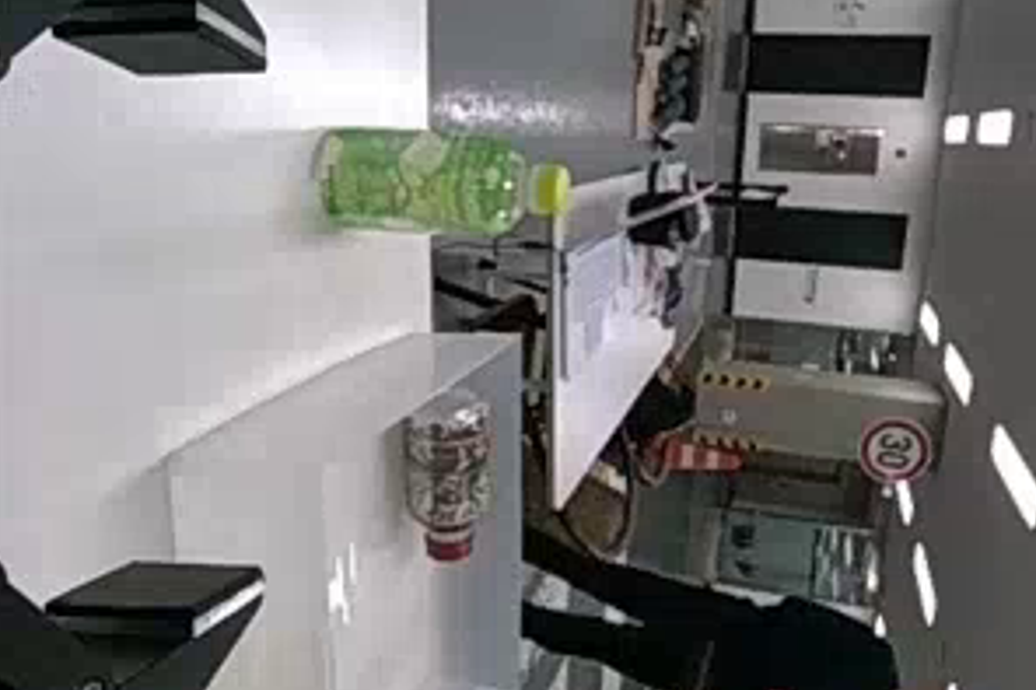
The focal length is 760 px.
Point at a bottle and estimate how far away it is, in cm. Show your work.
Position in the image: (407, 180)
Opposite edges: (316, 175), (567, 188)
Size in the image = sqrt((567 - 316)**2 + (188 - 175)**2) = 251 px
Actual size ~ 15.6 cm
Distance = focal length * actual size / size in the image = 760 * 15.6 / 251 = 47.2 cm
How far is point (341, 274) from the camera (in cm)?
50.0
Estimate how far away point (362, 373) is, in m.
0.488
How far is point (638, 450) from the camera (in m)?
2.262
